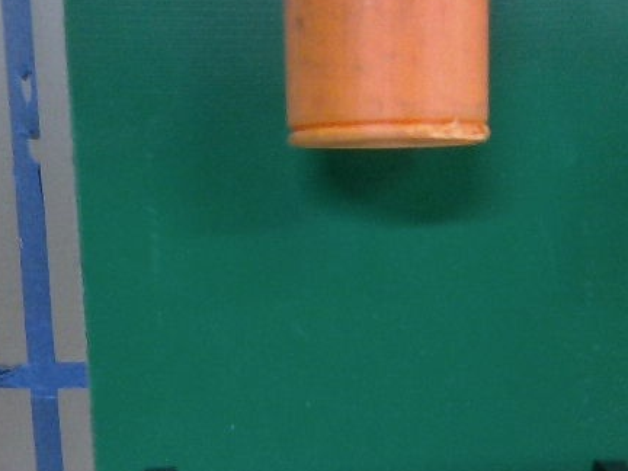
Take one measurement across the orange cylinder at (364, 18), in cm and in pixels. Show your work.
Physical span ≈ 4.4 cm
Edges: (285, 18), (487, 18)
Span in the image = 487 - 285 = 202 px
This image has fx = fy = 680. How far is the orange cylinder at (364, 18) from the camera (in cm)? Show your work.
Distance = focal length · physical span / span in the image = 680 · 4.4 / 202 = 14.8 cm
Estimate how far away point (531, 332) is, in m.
0.18
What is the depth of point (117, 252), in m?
0.17
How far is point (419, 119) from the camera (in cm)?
14.0
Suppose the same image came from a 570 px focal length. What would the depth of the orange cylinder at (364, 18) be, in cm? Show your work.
Distance = focal length · physical span / span in the image = 570 · 4.4 / 202 = 12.4 cm
